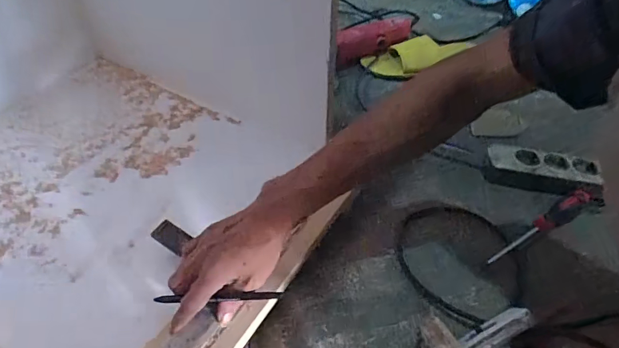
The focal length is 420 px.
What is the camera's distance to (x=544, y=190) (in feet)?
2.123

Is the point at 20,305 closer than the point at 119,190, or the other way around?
the point at 20,305

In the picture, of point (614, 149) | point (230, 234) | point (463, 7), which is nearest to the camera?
point (230, 234)

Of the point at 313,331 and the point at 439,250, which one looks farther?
the point at 439,250

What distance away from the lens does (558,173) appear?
0.653 m

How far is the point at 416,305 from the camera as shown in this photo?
522 mm

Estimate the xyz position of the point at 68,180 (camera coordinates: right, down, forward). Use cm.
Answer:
(-34.2, 0.9, 60.3)

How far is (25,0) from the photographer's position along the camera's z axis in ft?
2.222

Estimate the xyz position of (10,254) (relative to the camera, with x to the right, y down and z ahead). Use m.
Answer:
(-0.367, 0.099, 0.521)

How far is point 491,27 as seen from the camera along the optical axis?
1.081 meters

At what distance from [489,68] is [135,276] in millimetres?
447

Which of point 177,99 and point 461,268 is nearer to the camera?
point 461,268

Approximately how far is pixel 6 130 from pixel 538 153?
0.854 meters

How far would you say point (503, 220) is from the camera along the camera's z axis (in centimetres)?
62.5

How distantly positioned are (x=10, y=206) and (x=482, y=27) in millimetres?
1076

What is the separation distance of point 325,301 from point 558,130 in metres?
0.470

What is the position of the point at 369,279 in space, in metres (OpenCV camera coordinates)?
(0.078, 0.136, 0.546)

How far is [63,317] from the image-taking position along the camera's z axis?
466 mm

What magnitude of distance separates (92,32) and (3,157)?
0.270 metres

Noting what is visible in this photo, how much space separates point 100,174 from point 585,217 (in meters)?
0.709

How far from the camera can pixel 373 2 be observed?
5.208 ft

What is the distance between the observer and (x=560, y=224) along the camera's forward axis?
623 mm

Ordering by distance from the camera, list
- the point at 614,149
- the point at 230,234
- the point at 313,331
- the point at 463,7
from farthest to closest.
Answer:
the point at 463,7
the point at 614,149
the point at 313,331
the point at 230,234
